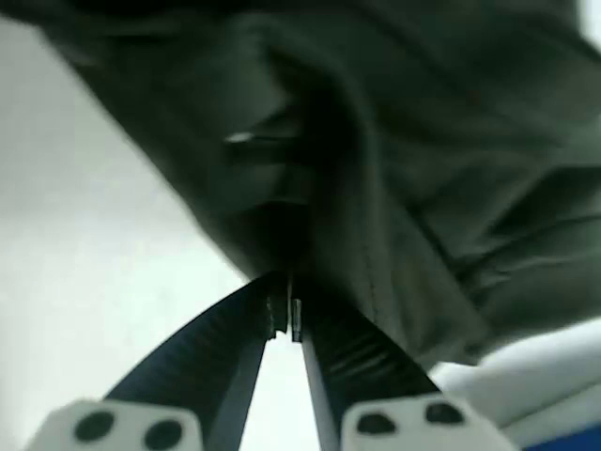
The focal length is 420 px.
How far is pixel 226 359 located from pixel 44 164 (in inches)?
3.49

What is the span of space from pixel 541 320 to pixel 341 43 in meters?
0.114

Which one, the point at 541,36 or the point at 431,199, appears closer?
the point at 541,36

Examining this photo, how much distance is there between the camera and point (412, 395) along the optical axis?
0.273ft

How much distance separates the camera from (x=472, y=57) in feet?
0.369

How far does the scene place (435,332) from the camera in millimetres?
151

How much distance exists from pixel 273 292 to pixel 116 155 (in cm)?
6.3

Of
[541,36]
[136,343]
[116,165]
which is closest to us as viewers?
[541,36]

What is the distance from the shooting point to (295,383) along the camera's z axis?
16.7cm

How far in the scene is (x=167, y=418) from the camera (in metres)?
0.072

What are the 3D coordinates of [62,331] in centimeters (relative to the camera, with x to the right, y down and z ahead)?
(-9.2, 3.9, 15.8)

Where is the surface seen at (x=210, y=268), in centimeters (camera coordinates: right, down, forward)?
(-3.4, 1.5, 14.6)

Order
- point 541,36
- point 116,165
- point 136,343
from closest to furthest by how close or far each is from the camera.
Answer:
1. point 541,36
2. point 116,165
3. point 136,343

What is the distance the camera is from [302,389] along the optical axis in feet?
0.551

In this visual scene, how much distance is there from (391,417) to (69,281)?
0.124 meters

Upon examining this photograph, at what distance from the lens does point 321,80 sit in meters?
0.115

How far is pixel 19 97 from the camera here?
12.3 centimetres

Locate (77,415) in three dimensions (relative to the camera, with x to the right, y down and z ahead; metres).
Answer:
(-0.039, 0.032, 0.072)

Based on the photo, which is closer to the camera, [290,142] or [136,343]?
[290,142]

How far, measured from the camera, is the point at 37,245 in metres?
0.143
